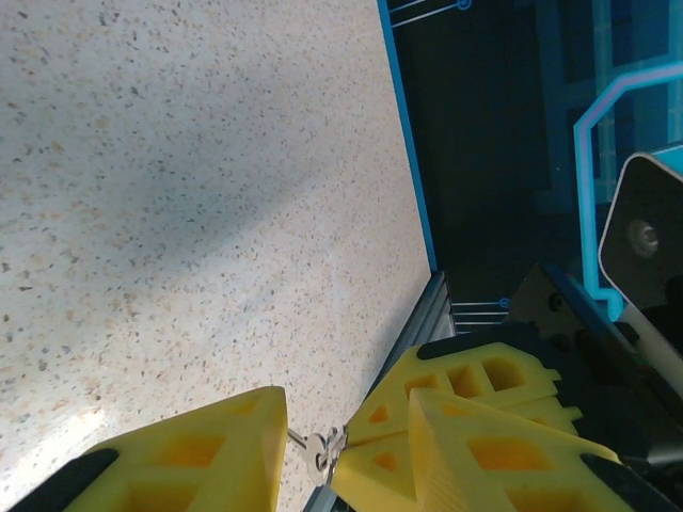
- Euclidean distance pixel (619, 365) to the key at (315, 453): 0.092 m
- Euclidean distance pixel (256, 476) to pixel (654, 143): 0.603 m
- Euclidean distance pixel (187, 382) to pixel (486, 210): 0.506 m
